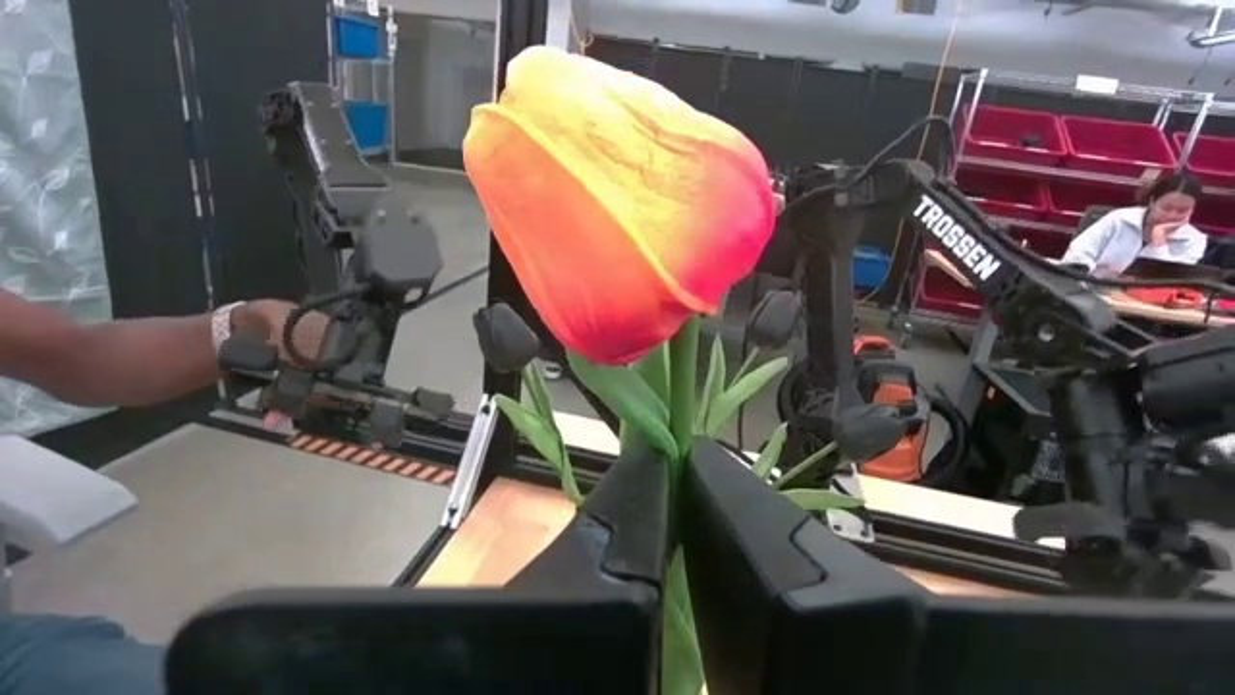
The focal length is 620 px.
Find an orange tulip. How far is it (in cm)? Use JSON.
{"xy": [624, 190], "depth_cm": 8.3}
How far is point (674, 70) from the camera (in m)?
4.601
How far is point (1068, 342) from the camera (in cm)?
45.6
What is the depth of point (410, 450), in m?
0.785
